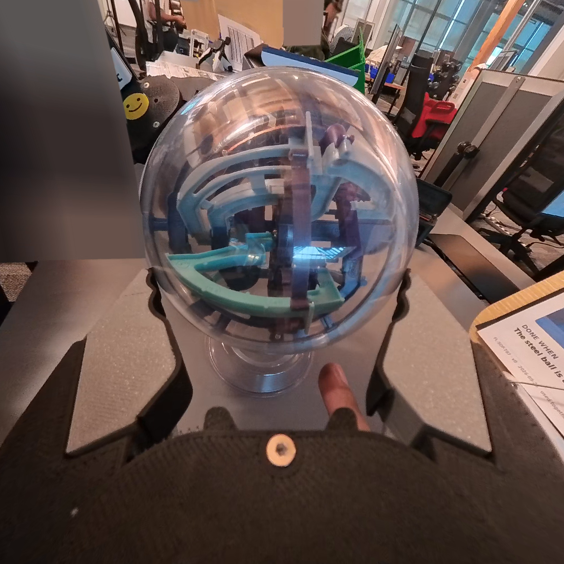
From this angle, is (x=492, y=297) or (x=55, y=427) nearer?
(x=55, y=427)

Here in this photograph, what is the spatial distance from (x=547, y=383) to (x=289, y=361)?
221 millimetres

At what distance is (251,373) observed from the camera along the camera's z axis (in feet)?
0.74

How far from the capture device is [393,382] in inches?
2.66

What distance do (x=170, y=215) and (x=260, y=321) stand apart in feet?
0.21

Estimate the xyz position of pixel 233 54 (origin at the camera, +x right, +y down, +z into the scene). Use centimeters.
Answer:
(-23.2, -110.0, 117.7)

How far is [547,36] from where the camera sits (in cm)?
476.5

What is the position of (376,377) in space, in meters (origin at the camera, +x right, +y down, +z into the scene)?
(0.028, 0.028, 0.073)

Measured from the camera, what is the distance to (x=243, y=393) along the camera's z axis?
0.21 metres

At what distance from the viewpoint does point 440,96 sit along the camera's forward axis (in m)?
2.55

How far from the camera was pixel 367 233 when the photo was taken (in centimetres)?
10.7

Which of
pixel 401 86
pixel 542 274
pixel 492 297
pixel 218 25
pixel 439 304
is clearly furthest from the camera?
pixel 401 86

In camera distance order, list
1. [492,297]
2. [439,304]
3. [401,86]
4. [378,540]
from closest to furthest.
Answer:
[378,540] → [439,304] → [492,297] → [401,86]

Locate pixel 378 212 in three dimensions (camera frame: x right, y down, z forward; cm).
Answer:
(4.2, -3.0, 10.7)

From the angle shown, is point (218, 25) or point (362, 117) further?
point (218, 25)

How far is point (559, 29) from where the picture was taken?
15.293ft

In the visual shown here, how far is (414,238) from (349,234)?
0.03 metres

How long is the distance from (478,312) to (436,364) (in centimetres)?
37.8

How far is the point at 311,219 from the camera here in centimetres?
10.4

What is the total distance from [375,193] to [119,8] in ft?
17.93

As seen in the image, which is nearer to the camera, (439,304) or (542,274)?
(439,304)

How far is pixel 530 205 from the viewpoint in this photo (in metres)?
1.71

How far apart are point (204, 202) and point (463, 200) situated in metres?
0.81
